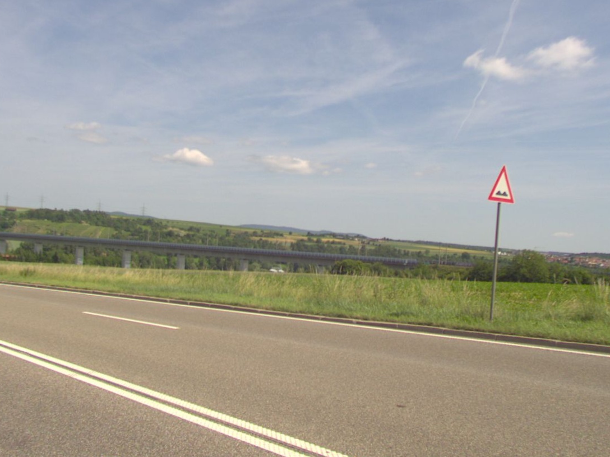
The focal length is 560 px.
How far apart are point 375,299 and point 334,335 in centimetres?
446

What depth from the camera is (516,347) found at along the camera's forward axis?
927 cm

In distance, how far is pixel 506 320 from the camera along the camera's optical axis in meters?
11.1

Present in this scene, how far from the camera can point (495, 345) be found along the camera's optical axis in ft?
30.6

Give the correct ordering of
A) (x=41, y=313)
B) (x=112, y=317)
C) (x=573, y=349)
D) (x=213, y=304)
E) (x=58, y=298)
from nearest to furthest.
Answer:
(x=573, y=349) → (x=112, y=317) → (x=41, y=313) → (x=213, y=304) → (x=58, y=298)

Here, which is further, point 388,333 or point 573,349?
point 388,333

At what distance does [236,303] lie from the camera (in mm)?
14851

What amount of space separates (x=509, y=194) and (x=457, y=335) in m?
3.16

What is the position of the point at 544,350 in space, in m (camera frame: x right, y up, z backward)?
(3.77, -1.87, -9.00)

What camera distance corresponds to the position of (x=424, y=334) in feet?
34.6

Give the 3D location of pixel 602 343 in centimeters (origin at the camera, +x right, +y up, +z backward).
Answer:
(465, -175, -898)

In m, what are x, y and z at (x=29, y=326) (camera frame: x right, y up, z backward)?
(-5.56, -1.93, -10.92)

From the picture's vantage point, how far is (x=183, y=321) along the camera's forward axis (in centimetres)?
1230

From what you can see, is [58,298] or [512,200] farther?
[58,298]

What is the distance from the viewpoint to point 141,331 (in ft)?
34.7

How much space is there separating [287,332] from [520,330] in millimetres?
4161

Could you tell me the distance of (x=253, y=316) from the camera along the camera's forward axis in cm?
1348

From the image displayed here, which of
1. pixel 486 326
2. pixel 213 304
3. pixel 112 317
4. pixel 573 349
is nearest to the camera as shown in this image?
pixel 573 349

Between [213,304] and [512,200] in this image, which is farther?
[213,304]

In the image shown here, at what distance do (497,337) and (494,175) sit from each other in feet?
10.1

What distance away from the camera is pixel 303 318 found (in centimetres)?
1295

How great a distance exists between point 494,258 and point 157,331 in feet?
22.1

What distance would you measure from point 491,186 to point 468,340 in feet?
9.83
